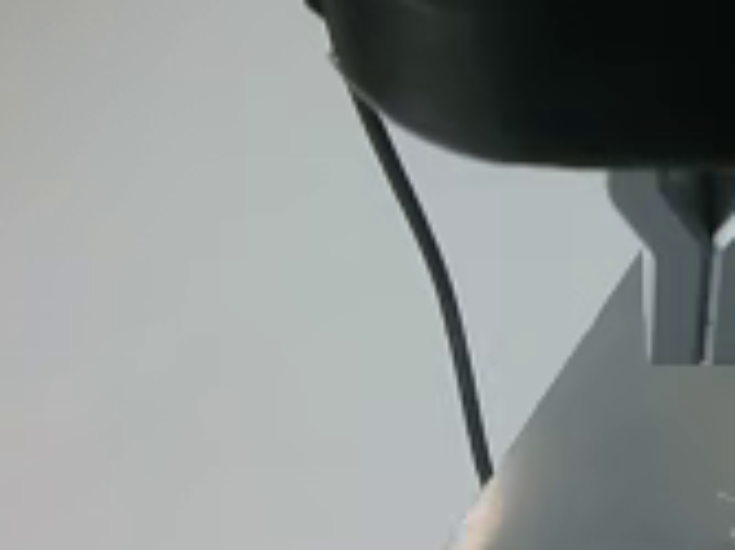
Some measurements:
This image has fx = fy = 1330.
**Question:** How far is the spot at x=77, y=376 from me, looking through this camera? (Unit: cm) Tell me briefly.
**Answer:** The camera is separated from the spot at x=77, y=376 by 115.6 centimeters.

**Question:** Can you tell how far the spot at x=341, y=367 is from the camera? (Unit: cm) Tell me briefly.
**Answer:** The spot at x=341, y=367 appears at a camera distance of 109.8 centimeters.

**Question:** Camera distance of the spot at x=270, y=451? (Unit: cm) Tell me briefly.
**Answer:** The spot at x=270, y=451 sits 108.1 centimeters from the camera.

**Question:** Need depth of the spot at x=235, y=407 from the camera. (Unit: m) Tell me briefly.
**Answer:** From the lens, the spot at x=235, y=407 is about 1.107 meters away.

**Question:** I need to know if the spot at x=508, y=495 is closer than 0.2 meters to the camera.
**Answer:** nope

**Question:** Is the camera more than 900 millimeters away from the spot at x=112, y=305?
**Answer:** yep

